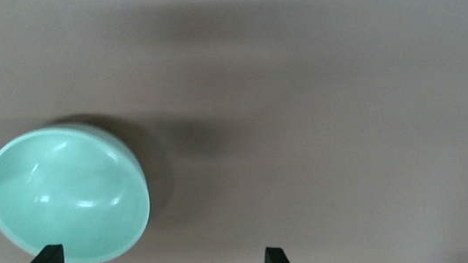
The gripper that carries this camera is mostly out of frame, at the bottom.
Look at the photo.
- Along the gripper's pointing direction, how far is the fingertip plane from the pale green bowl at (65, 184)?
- 17.0 centimeters.
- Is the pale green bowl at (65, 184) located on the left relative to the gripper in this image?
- Yes.
